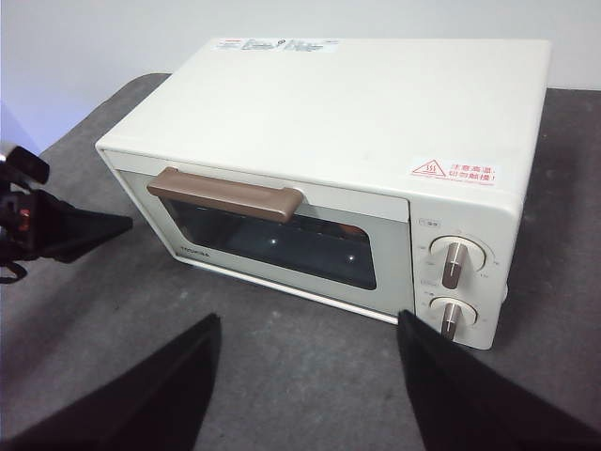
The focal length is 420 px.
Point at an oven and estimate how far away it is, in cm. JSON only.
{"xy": [328, 160], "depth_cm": 30.7}
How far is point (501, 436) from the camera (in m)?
0.07
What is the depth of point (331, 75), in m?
0.39
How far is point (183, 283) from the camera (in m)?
0.53
